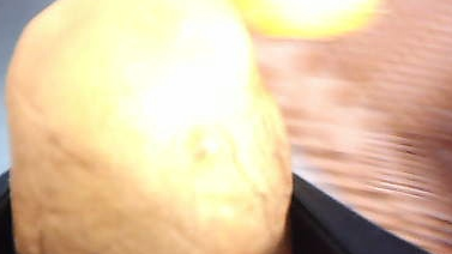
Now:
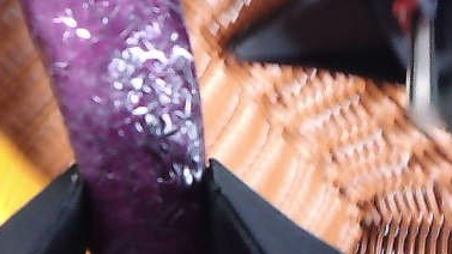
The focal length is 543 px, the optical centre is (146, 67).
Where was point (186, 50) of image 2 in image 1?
moved
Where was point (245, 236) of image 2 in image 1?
on the gripper
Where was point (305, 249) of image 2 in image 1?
on the gripper
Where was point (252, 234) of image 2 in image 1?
on the gripper
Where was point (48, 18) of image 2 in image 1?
moved
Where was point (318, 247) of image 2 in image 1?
on the gripper
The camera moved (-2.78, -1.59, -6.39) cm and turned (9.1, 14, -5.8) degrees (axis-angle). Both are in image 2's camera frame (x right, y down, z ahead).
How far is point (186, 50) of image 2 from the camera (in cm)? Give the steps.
Same point in image 1: it moved, so can't triangulate
Depth by eye ≈ 11.2 cm
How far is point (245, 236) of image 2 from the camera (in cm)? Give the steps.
Same point in image 1: it moves with the camera, so can't triangulate
Depth by eye ≈ 9.6 cm
